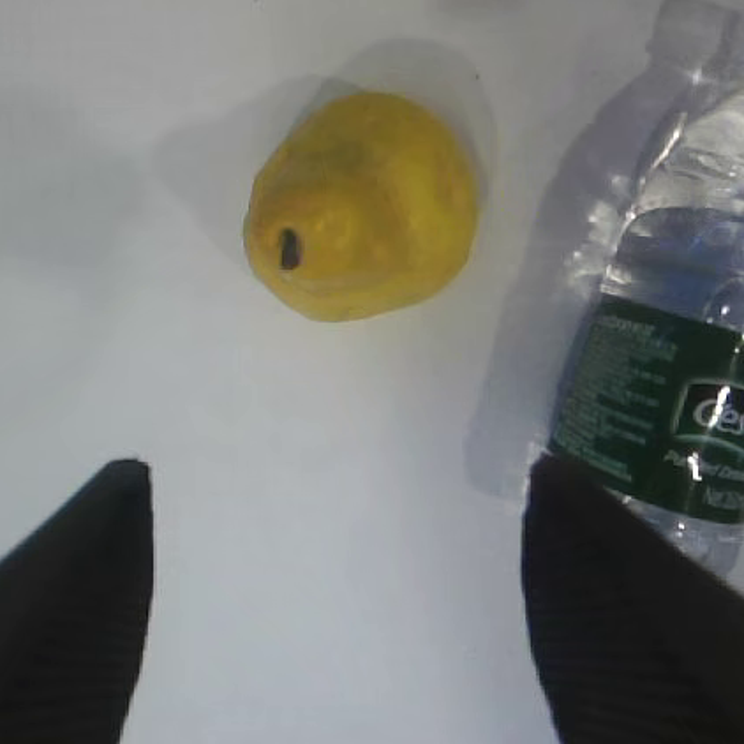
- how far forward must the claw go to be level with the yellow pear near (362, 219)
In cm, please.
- around 12.0 cm
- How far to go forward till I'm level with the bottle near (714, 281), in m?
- around 0.132 m
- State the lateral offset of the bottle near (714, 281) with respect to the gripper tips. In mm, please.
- 108 mm to the right
